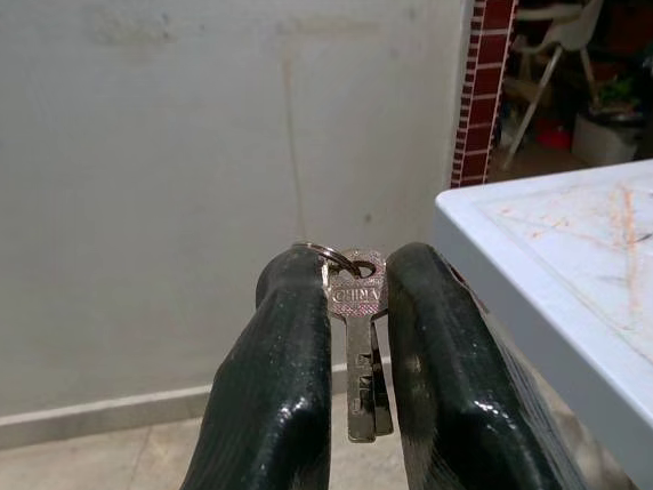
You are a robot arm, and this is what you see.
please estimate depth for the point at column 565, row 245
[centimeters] The camera is 35.9 cm from the point at column 565, row 245.
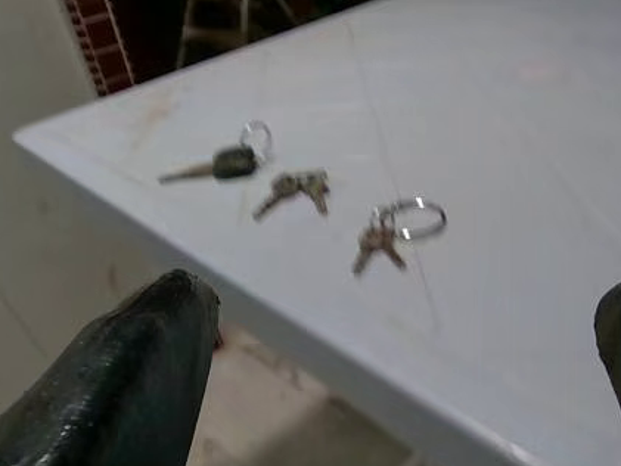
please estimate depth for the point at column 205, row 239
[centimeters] The camera is 40.5 cm from the point at column 205, row 239.
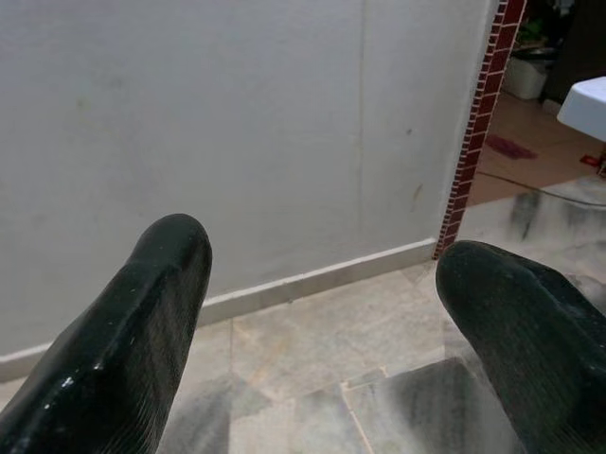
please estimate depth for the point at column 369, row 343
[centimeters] The camera is 102.7 cm from the point at column 369, row 343.
